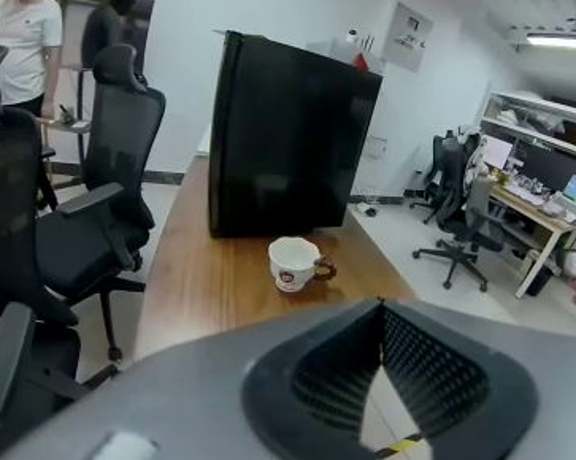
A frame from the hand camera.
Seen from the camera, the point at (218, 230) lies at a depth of 0.650 meters.
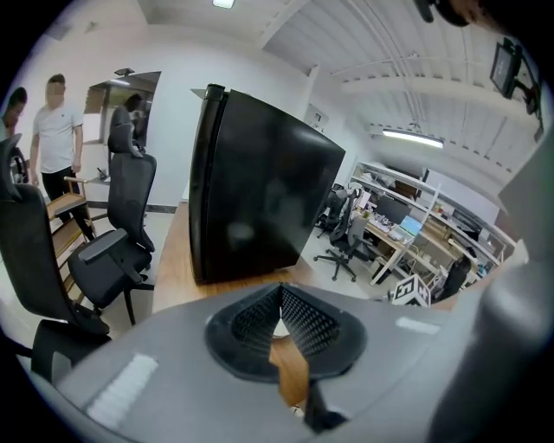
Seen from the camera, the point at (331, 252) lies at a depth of 2.012 meters.
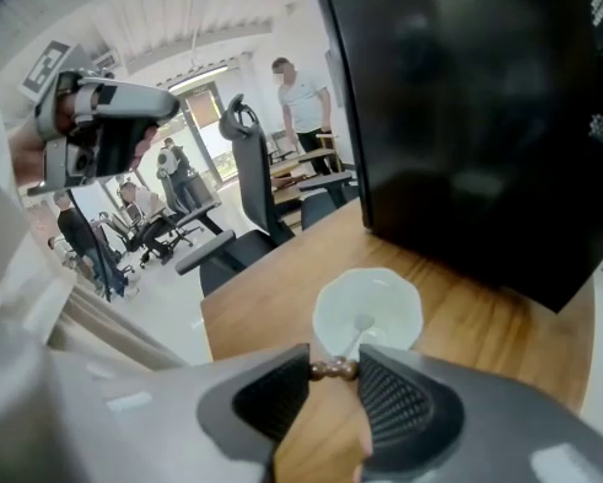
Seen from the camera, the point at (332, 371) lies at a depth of 0.098 meters.
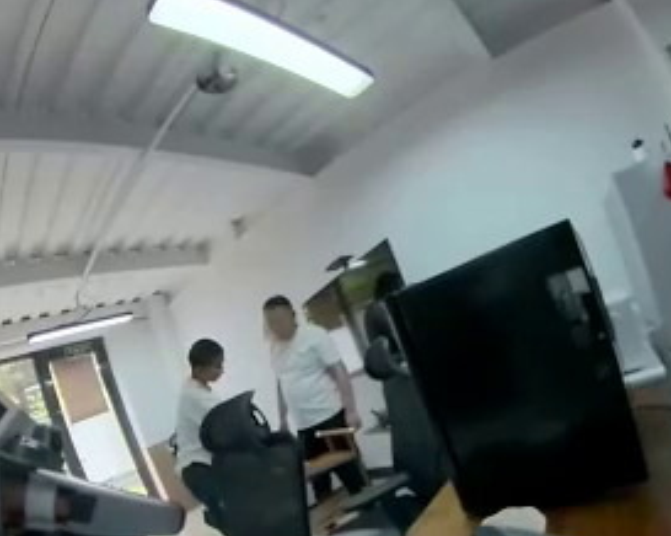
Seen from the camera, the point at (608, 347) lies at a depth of 0.450 meters.
